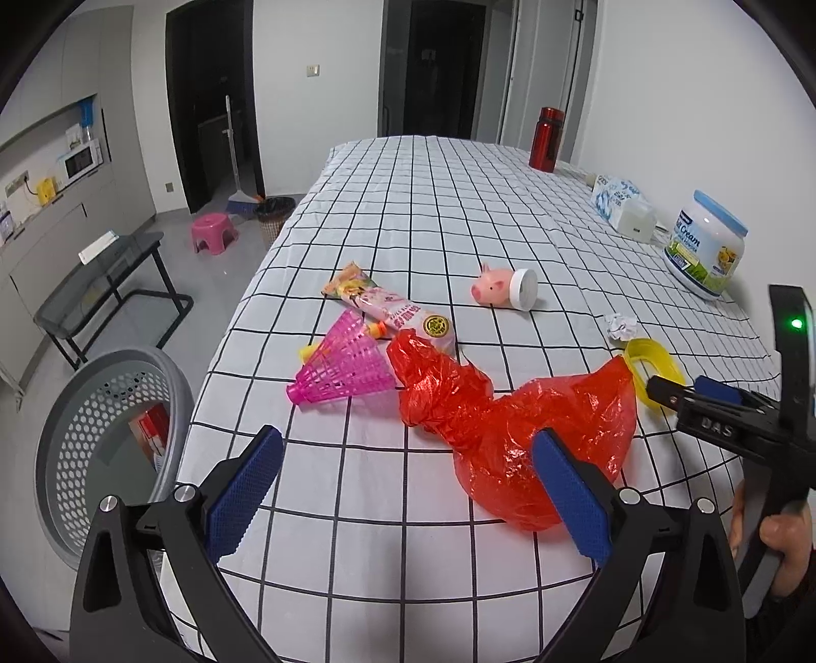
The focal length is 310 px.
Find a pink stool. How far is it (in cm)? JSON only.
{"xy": [213, 229], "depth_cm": 156.5}
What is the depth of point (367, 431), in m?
0.194
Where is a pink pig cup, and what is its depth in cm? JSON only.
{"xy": [497, 286], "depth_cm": 26.9}
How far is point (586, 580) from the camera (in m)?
0.124
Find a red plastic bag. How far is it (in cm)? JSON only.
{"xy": [446, 397], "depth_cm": 16.4}
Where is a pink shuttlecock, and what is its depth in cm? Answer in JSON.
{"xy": [347, 364], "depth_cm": 19.0}
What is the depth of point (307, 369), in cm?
19.6
